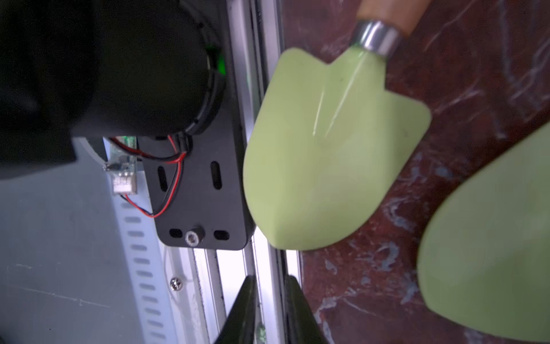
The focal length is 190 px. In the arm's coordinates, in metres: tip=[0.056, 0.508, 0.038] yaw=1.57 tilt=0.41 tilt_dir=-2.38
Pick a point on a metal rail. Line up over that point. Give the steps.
Metal rail: at (253, 35)
Spot straight below the gripper: (284, 249)
Offset right in the image ≈ -0.018 m
Offset up in the image ≈ 0.116 m
Image right, in the arm's axes = (cos(yaw), sin(yaw)) = (cos(1.57), sin(1.57)) = (0.001, 1.000)
Image up, in the arm's axes = (-sin(yaw), cos(yaw)) = (-1.000, 0.001)
Move = offset right × image right + offset up × image up = -0.018 × (0.001, 1.000) + 0.116 × (-1.000, 0.001) = (-0.116, -0.018) m
Goal = tip + move = (0.056, 0.508) + (-0.116, -0.018) = (-0.060, 0.490) m
Distance to move = √((-0.116)² + (-0.018)²) = 0.117 m
Already lined up (within 0.02 m)? 0.117 ≥ 0.02, so no
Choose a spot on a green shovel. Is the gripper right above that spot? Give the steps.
Green shovel: at (328, 149)
Spot straight below the gripper: (284, 249)
Offset right in the image ≈ 0.023 m
Offset up in the image ≈ 0.061 m
Image right, in the arm's axes = (cos(yaw), sin(yaw)) = (cos(1.57), sin(1.57)) = (0.001, 1.000)
Image up, in the arm's axes = (-sin(yaw), cos(yaw)) = (-1.000, 0.001)
Move = offset right × image right + offset up × image up = 0.023 × (0.001, 1.000) + 0.061 × (-1.000, 0.001) = (-0.061, 0.023) m
Goal = tip + move = (0.056, 0.508) + (-0.061, 0.023) = (-0.005, 0.531) m
Distance to move = √((-0.061)² + 0.023²) = 0.065 m
Lined up (within 0.02 m)? 0.065 ≥ 0.02, so no
